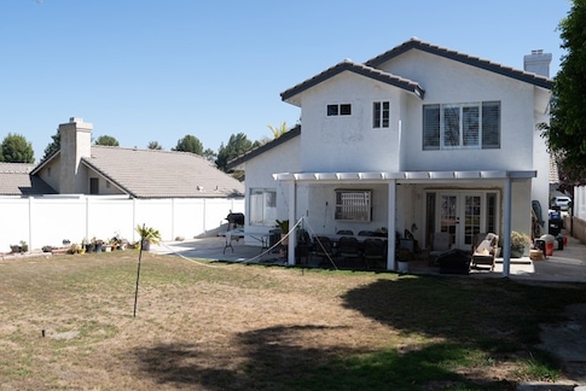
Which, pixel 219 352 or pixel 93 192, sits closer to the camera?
pixel 219 352

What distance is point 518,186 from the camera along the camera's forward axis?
18.3 metres

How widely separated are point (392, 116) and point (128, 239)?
13738 mm

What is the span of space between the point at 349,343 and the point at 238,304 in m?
3.64

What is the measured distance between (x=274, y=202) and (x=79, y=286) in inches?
404

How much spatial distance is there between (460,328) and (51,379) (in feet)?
22.5

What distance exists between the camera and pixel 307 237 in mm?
19414

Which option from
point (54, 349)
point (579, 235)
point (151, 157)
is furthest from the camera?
point (151, 157)

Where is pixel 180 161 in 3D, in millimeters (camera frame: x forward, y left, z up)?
(37479, 7992, 2449)

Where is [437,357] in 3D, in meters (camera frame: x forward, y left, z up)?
(7.98, -2.13, -2.40)

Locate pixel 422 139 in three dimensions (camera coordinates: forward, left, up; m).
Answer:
(18.80, -4.48, 1.96)

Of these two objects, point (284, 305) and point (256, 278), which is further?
point (256, 278)

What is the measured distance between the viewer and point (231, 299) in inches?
483

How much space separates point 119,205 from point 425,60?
14771mm

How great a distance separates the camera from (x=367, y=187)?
65.2 feet

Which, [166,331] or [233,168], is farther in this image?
[233,168]

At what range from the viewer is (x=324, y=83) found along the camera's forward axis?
62.1 feet

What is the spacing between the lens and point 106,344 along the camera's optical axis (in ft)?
27.9

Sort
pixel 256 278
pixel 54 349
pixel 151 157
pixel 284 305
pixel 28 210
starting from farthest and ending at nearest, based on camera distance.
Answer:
pixel 151 157 → pixel 28 210 → pixel 256 278 → pixel 284 305 → pixel 54 349

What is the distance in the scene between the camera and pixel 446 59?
18555 millimetres

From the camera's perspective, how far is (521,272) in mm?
16537

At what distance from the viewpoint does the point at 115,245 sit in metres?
22.5

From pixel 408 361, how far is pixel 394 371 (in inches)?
20.2
